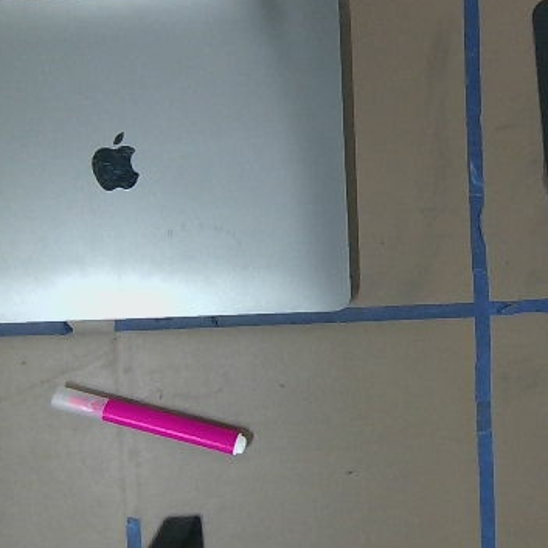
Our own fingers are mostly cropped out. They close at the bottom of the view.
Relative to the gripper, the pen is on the left.
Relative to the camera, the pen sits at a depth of 0.491 m.
